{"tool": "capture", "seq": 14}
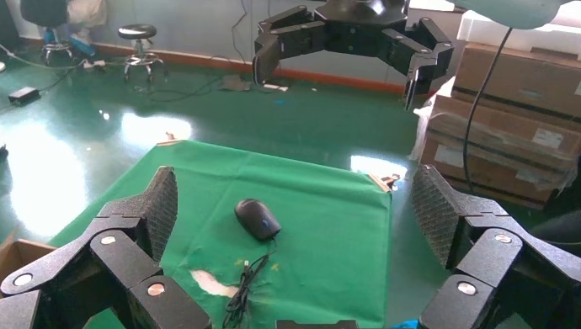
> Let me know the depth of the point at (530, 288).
10.5cm.
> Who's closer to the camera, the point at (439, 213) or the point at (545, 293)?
The point at (545, 293).
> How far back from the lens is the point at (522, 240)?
11.1cm.
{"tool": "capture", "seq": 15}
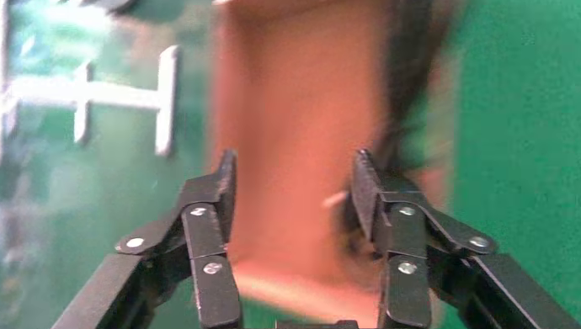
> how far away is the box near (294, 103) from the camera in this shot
32.5cm.
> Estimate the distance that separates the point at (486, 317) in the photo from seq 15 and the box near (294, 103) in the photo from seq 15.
25.1cm.
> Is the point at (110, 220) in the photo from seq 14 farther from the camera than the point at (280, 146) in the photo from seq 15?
No.
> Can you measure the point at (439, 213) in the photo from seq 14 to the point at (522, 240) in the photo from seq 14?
2.8cm.
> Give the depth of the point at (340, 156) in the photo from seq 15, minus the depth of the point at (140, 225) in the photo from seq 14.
19.3cm.
